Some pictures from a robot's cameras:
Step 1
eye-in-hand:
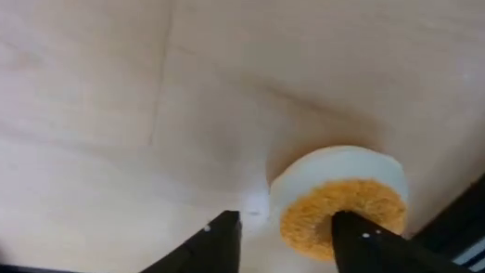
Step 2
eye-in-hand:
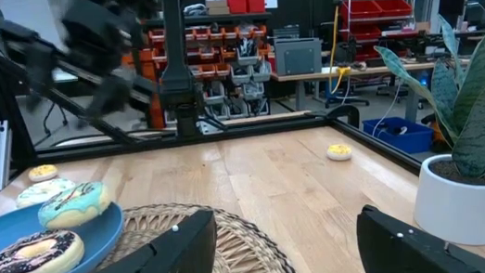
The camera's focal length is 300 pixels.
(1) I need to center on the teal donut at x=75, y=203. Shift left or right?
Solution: left
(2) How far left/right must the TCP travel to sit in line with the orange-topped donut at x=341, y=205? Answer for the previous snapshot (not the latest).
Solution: right: 0.017 metres
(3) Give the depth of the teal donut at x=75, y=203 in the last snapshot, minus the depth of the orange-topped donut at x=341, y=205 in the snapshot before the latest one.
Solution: 0.252 metres
